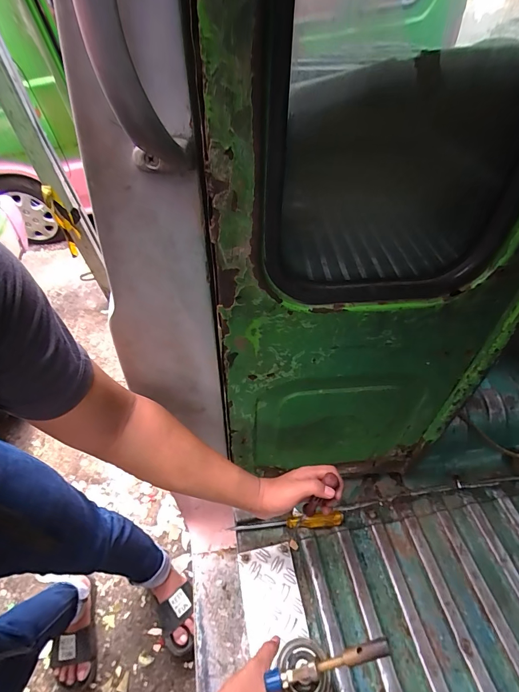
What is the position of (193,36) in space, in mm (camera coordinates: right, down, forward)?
(-46, -215, 239)

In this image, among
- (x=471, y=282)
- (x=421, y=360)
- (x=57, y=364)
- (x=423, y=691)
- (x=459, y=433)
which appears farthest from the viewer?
(x=459, y=433)

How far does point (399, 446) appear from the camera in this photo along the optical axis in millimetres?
646

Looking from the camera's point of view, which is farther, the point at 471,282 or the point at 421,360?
the point at 421,360

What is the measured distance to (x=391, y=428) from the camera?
598 millimetres

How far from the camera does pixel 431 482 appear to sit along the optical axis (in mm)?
738

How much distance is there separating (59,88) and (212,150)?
2.12 meters

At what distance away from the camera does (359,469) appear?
0.71 meters

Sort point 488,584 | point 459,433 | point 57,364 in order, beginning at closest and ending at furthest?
point 57,364, point 488,584, point 459,433

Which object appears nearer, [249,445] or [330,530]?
[249,445]

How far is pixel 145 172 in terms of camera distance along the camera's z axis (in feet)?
0.99

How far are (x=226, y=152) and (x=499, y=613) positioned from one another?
807mm

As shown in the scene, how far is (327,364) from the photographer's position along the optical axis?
0.46 meters

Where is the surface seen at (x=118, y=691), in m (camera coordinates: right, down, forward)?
(-0.359, 0.876, 0.873)

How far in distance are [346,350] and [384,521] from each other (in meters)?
0.44

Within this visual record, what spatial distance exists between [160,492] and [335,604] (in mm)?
766

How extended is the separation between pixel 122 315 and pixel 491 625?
761 millimetres

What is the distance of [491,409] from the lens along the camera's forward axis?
74.7 cm

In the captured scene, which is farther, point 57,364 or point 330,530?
point 330,530

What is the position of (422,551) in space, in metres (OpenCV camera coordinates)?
(0.303, 0.380, 0.638)

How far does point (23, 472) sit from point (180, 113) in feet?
1.77

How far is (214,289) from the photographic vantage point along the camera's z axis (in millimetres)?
406

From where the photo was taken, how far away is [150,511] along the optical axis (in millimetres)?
1145
